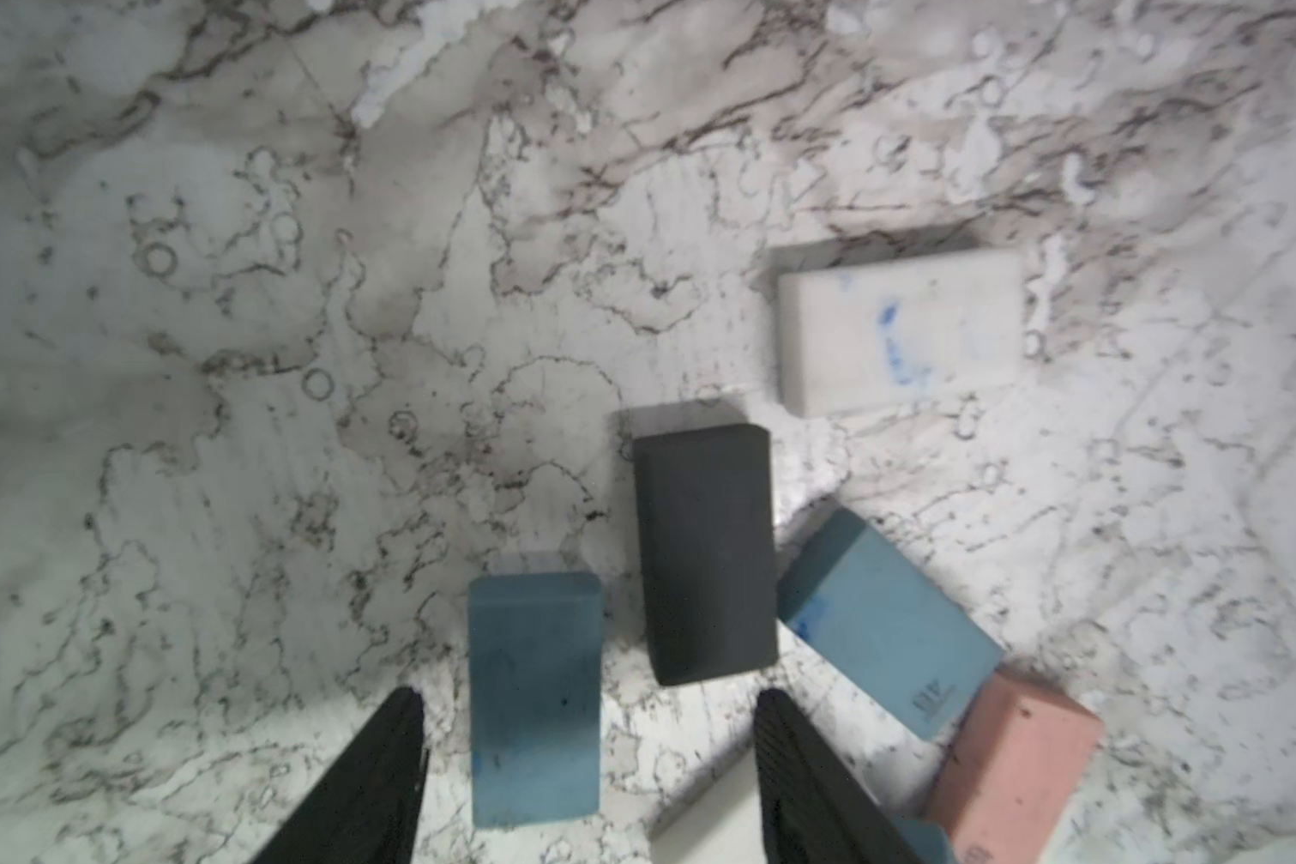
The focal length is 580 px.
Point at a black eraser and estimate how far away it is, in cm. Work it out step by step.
Position in the image: (728, 525)
Opposite edges: (641, 559), (772, 549)
Size in pixels = sqrt((772 - 641)**2 + (559 - 549)**2) = 131 px
True size ~ 2.4 cm
Depth = focal length * true size / size in pixels = 580 * 2.4 / 131 = 10.6 cm
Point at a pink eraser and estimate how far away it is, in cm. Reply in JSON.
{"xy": [1026, 740], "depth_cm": 12.3}
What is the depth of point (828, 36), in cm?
9.9
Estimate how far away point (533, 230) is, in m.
0.098
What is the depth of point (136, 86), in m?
0.086
